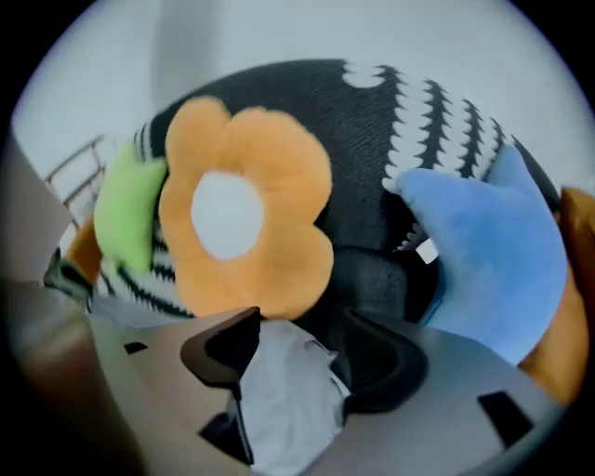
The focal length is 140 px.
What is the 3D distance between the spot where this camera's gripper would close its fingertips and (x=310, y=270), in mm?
77

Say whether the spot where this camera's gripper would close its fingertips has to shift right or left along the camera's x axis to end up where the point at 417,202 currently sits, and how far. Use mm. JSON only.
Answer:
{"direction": "right", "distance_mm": 142}

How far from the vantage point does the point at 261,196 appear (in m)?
0.174

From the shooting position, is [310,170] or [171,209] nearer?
[310,170]

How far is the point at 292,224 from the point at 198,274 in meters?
0.160

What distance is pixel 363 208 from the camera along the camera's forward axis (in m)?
0.210

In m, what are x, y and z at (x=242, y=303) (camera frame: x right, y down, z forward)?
(-0.078, 0.090, 0.177)

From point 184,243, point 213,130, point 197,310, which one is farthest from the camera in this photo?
point 184,243

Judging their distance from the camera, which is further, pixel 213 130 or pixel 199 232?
pixel 199 232

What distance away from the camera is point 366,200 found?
201 millimetres

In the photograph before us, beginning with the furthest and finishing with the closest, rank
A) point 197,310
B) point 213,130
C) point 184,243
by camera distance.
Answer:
point 184,243 → point 197,310 → point 213,130

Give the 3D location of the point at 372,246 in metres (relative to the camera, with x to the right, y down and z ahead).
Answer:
(0.138, 0.015, 0.245)

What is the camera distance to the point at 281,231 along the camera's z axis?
179mm

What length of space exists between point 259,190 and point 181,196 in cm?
14.4

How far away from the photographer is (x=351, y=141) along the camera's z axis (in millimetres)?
160

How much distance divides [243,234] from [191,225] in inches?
4.00

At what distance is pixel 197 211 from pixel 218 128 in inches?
5.06

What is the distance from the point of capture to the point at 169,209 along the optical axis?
0.183m

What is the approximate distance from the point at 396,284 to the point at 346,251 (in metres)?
0.109

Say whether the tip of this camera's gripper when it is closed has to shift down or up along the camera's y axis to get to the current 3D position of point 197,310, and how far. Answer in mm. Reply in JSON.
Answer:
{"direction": "down", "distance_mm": 50}

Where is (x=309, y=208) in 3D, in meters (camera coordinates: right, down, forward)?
(0.013, -0.037, 0.168)

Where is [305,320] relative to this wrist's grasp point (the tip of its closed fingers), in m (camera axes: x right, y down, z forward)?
(0.018, 0.076, 0.098)

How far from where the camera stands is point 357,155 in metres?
0.168

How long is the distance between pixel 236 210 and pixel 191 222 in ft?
0.308

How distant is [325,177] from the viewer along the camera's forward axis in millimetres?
152

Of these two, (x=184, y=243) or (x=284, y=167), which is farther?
(x=184, y=243)

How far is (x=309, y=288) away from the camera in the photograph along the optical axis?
18.0cm
